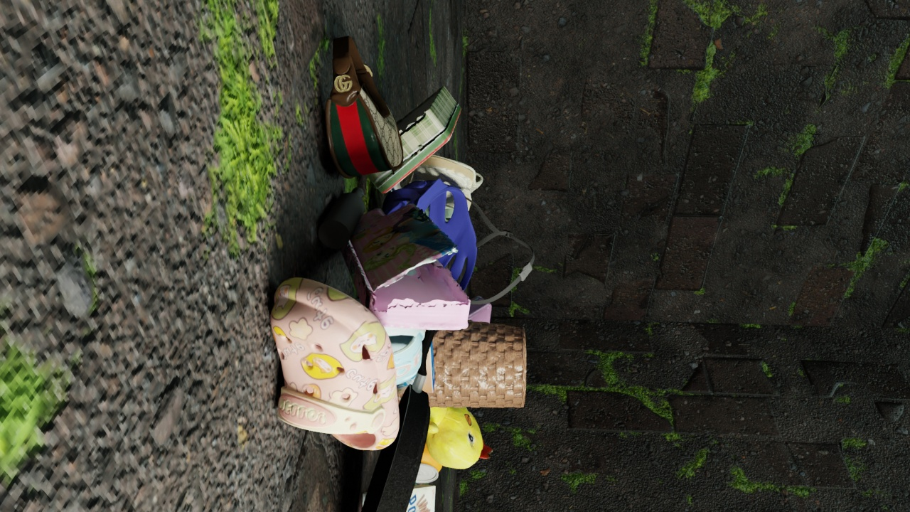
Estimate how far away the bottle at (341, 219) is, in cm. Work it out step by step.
Edges: (359, 187), (326, 247)
Physical size ≈ 6.9 cm
Size in pixels = √((359 - 326)² + (247 - 187)²) = 68 px
Focal length ≈ 650 px
Depth = focal length × physical size / size in pixels = 650 × 6.9 / 68 = 66.0 cm
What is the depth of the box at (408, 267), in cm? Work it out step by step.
Edges: (407, 204), (407, 329)
Physical size ≈ 11.5 cm
Size in pixels = 329 - 204 = 125 px
Depth = focal length × physical size / size in pixels = 650 × 11.5 / 125 = 59.8 cm
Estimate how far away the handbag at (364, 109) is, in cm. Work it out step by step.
Edges: (341, 37), (370, 174)
Physical size ≈ 14.4 cm
Size in pixels = √((370 - 341)² + (174 - 37)²) = 140 px
Depth = focal length × physical size / size in pixels = 650 × 14.4 / 140 = 66.9 cm
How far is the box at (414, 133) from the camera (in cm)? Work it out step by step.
Edges: (370, 180), (457, 102)
Physical size ≈ 15.1 cm
Size in pixels = √((457 - 370)² + (180 - 102)²) = 117 px
Depth = focal length × physical size / size in pixels = 650 × 15.1 / 117 = 83.9 cm
